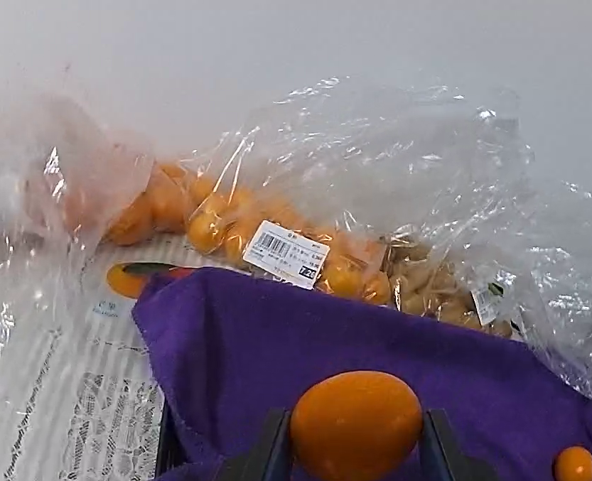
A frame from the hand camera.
* **the surface at 104,73 observed depth (millimeters):** 359
* **the surface at 509,255 observed depth (millimeters):** 345
* **the surface at 371,447 observed depth (millimeters):** 100
* **the surface at 569,408 observed depth (millimeters):** 286
* **the surface at 266,31 observed depth (millimeters):** 358
* **the surface at 564,467 observed depth (millimeters):** 223
